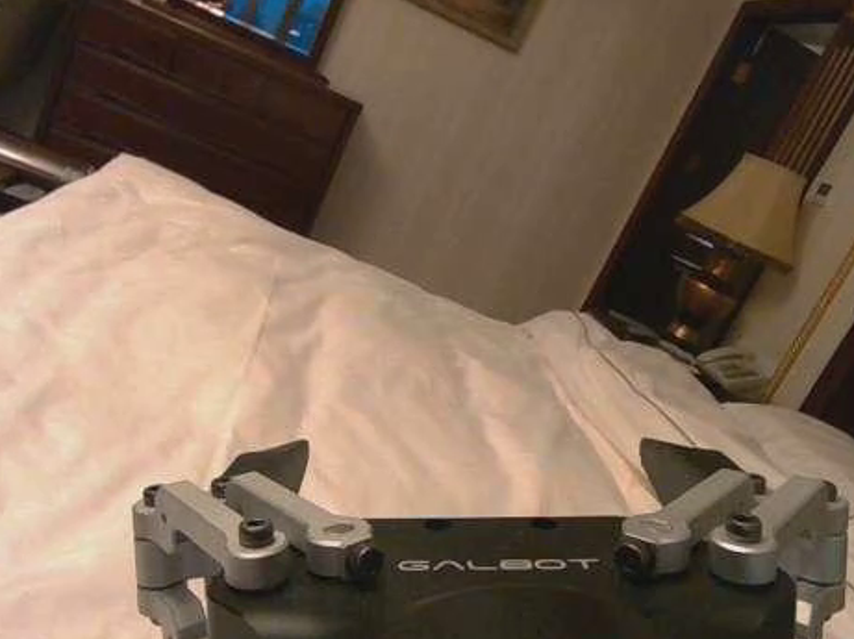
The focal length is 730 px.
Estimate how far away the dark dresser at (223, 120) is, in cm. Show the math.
True size ≈ 110.3 cm
Endpoints: (58, 61), (337, 162)
Size in the image = sqrt((337 - 58)^2 + (162 - 61)^2) = 297 px
Distance from the camera = focal length * true size / size in the image = 730 * 110.3 / 297 = 271.1 cm
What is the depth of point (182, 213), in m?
1.403
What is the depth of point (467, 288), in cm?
379.3
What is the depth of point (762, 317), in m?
2.598
